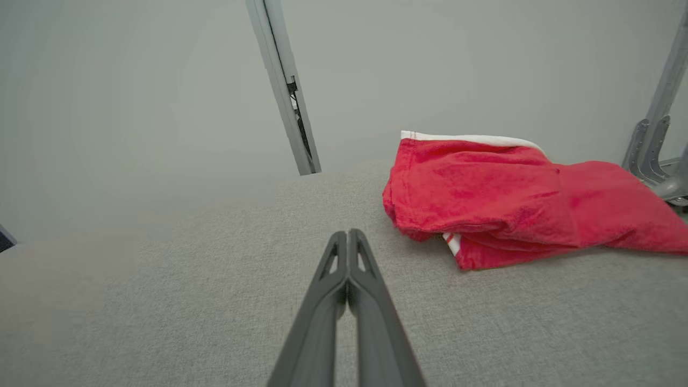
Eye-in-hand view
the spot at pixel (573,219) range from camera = 216 mm
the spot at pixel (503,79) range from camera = 642 mm
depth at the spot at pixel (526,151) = 275 mm
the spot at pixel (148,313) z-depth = 243 mm
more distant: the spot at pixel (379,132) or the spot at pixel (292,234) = the spot at pixel (379,132)
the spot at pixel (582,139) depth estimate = 723 mm
